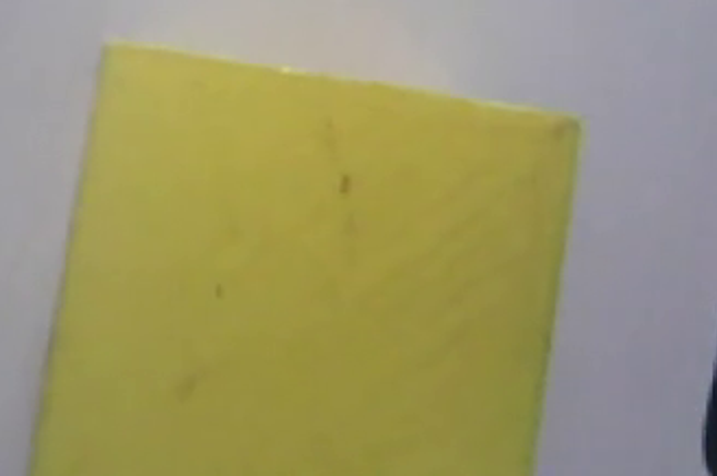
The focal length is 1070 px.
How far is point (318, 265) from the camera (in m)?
0.125
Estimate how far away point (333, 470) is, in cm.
12.5
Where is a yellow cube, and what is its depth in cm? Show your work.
Pixel: (298, 361)
Edge pixels: (63, 291), (544, 369)
Apparent span = √((544 - 63)² + (369 - 291)²) = 487 px
Actual span ≈ 5.7 cm
Depth = focal length × actual span / apparent span = 1070 × 5.7 / 487 = 12.5 cm
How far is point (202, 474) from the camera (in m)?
0.124
